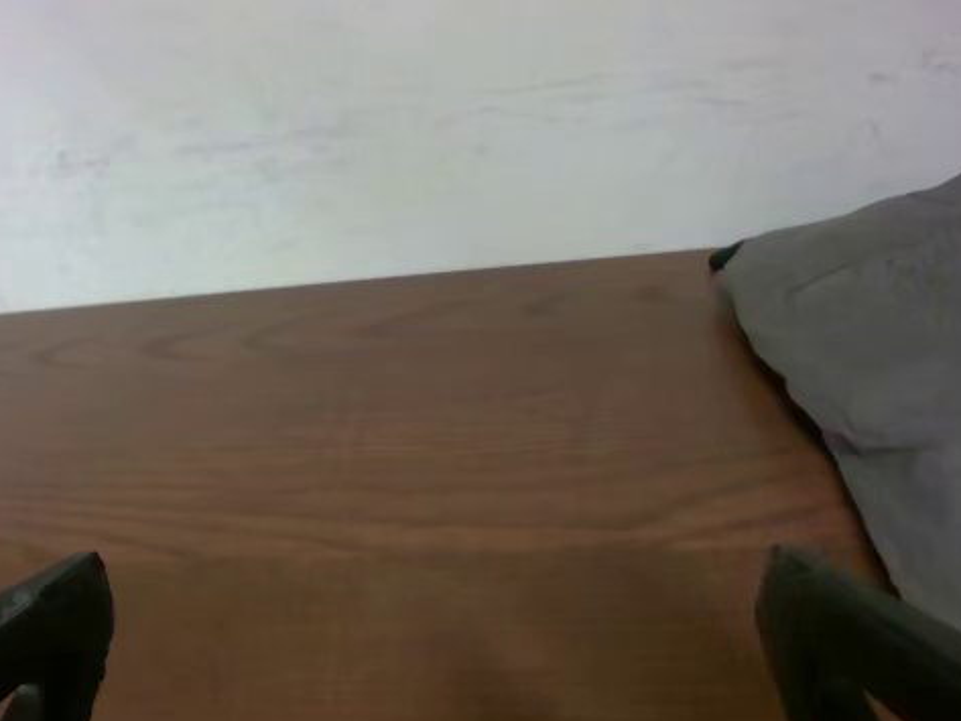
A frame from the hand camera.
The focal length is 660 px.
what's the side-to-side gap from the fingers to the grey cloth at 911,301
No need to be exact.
Right: 27 cm
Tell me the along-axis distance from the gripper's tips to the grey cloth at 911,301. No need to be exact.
28 cm
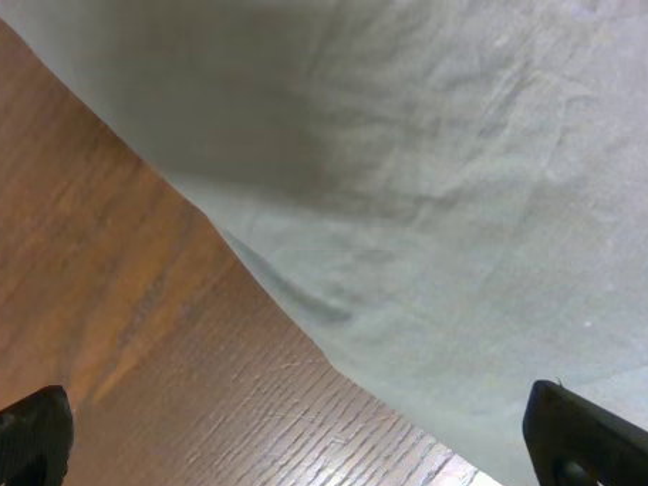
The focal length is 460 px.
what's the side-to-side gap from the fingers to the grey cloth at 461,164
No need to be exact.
Right: 7 cm
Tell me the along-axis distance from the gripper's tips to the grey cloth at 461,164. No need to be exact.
11 cm
